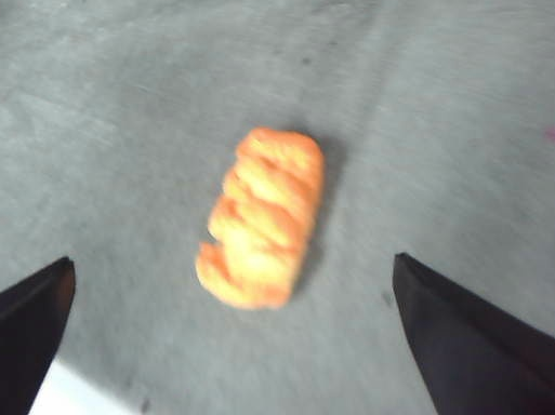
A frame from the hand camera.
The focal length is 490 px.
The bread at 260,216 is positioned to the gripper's right.
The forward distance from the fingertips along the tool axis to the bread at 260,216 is 14.3 cm.
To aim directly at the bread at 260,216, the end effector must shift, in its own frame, down.
